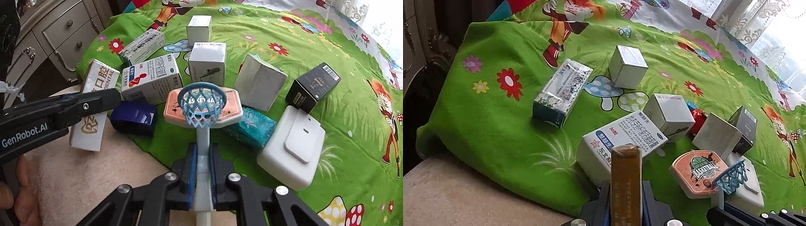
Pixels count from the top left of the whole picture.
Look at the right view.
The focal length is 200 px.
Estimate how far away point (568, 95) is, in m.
0.177
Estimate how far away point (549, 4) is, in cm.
27.4
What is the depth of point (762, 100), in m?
0.481
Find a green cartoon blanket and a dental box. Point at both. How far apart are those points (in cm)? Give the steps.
Green cartoon blanket: pixel (499, 136), depth ≈ 14.1 cm
Dental box: pixel (626, 220), depth ≈ 8.3 cm
Difference in the image plane ≈ 11.0 cm
Depth difference = 14.1 − 8.3 = 5.8 cm
Total distance = √(difference in the image plane² + depth difference²) = √(11.0² + 5.8²) = 12.4 cm
